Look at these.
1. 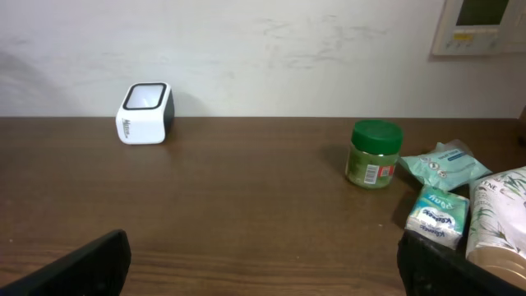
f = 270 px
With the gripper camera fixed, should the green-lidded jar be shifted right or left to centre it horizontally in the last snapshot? left
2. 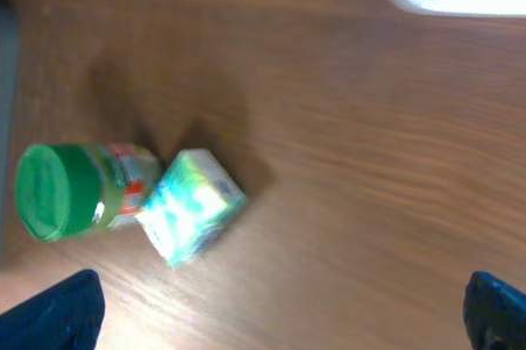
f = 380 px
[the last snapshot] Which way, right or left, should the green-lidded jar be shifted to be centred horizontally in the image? right
